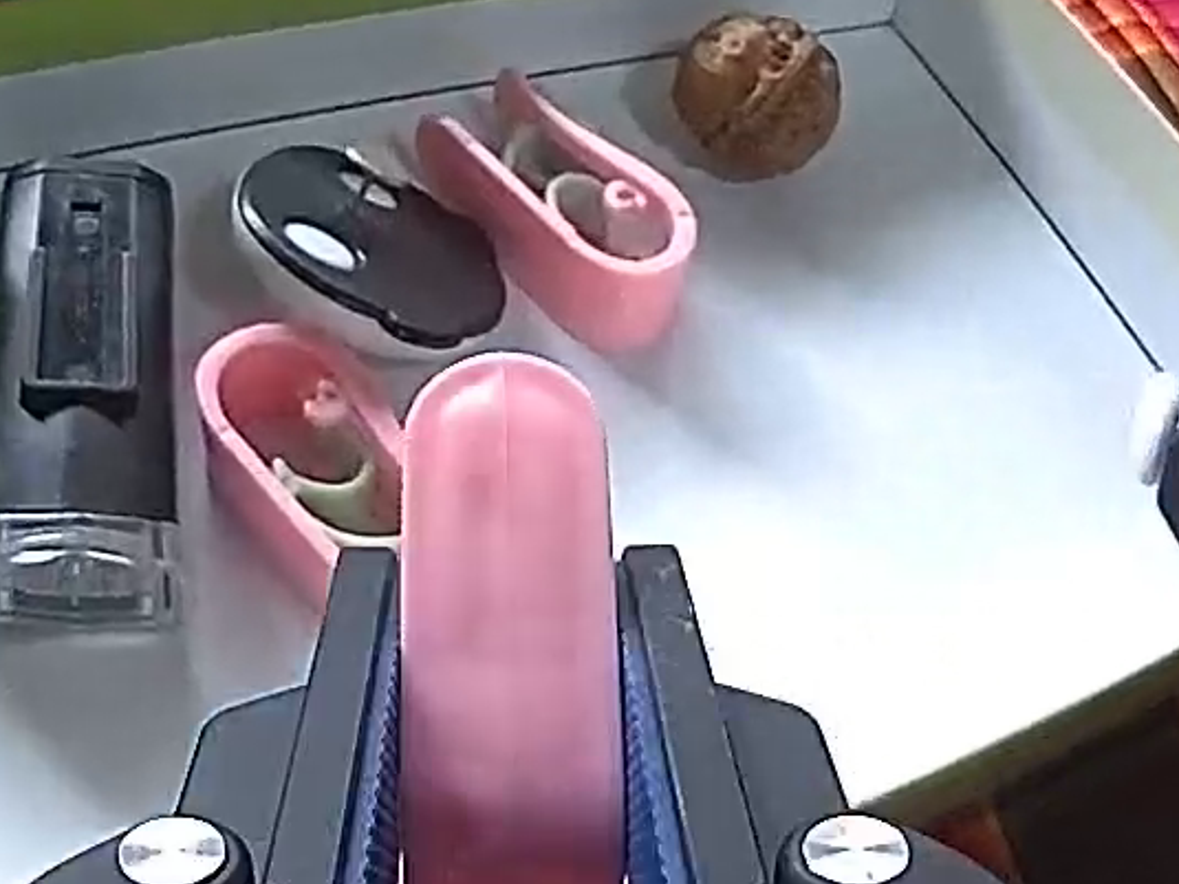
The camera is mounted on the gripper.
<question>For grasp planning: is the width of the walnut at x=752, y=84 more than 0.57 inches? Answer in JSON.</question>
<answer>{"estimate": true}</answer>
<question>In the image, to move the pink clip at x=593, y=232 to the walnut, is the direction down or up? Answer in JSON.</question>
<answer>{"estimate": "up"}</answer>
